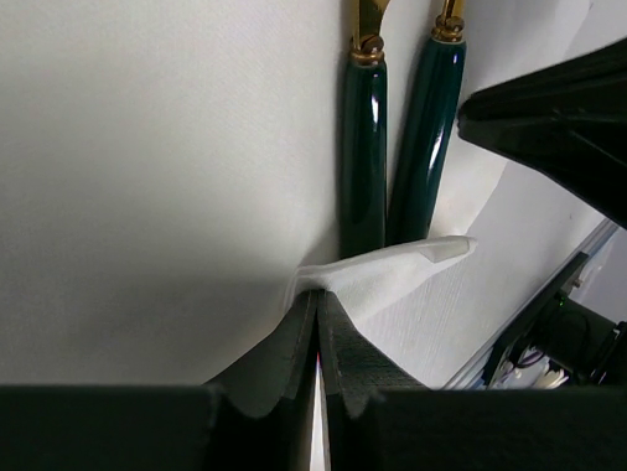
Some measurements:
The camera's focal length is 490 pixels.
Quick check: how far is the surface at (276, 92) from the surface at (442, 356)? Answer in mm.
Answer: Approximately 259 millimetres.
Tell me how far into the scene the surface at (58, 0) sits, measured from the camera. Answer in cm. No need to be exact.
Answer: Approximately 6 centimetres.
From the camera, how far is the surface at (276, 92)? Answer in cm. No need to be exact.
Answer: Approximately 10 centimetres.
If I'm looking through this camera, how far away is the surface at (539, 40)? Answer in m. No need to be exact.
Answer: Approximately 0.18 metres.
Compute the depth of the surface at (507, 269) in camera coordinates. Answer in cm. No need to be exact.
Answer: Approximately 33 centimetres.
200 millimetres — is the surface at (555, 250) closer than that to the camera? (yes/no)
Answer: No.
